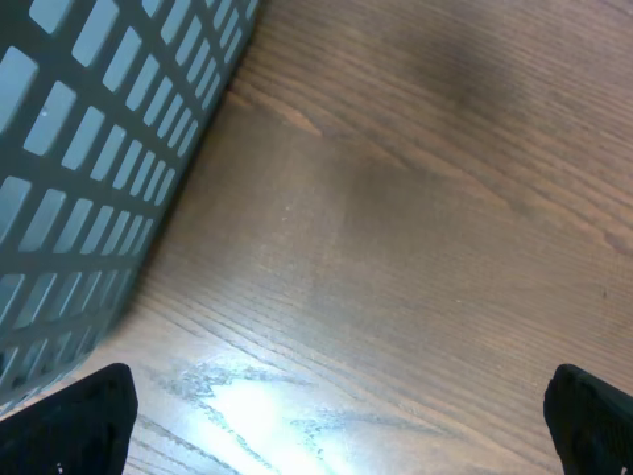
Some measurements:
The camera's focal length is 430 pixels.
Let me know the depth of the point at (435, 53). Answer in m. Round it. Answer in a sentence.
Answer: The estimated depth of the point at (435, 53) from the camera is 0.35 metres.
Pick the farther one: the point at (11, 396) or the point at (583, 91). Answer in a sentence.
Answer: Between the point at (11, 396) and the point at (583, 91), the one lying at greater depth is the point at (583, 91).
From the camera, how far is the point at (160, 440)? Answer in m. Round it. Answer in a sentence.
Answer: Measured from the camera, the point at (160, 440) is 0.32 metres away.
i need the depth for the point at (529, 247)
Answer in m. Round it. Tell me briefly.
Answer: The point at (529, 247) is at a depth of 0.33 metres.
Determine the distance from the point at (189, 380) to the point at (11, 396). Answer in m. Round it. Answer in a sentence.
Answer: The point at (189, 380) and the point at (11, 396) sit about 0.13 metres from each other.
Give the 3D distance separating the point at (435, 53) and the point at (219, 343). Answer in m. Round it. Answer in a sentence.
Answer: As the crow flies, the point at (435, 53) to the point at (219, 343) is 0.29 metres.
